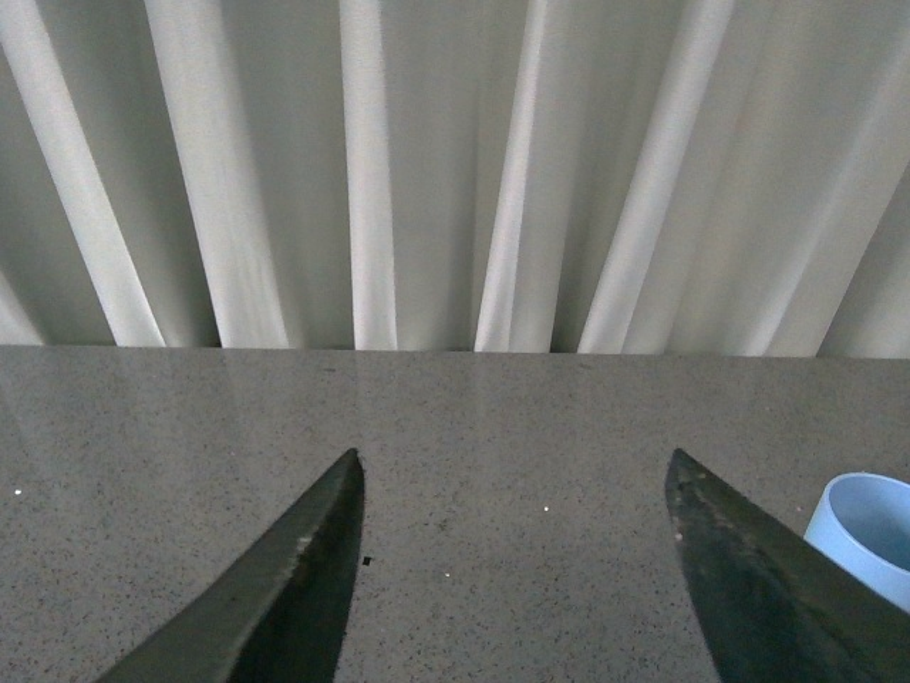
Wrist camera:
pointing at the blue cup: required horizontal and vertical move
Answer: 247 millimeters right / 199 millimeters down
How far forward of the tool tip is the blue cup, along the tool axis?
Answer: 174 millimeters
